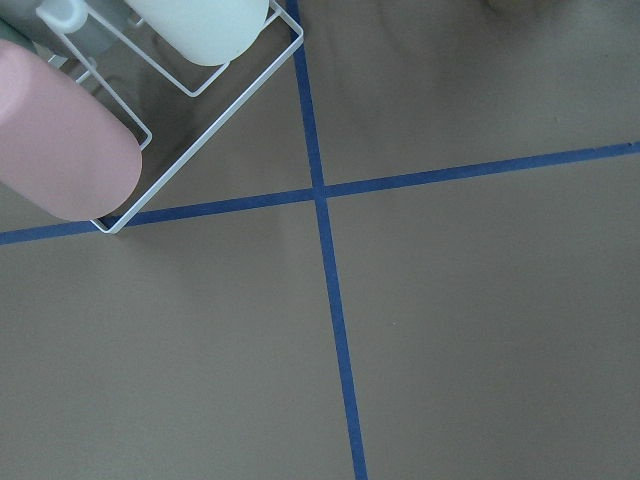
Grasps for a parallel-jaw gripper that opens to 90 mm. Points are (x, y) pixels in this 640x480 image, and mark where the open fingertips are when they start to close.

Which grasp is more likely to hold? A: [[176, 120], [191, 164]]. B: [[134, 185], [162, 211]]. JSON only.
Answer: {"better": "B", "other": "blocked"}

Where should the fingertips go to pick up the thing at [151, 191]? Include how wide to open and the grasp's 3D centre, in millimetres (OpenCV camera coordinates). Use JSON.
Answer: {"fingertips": [[159, 156], [175, 199]], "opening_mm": 37, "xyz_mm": [-122, -52, 372]}

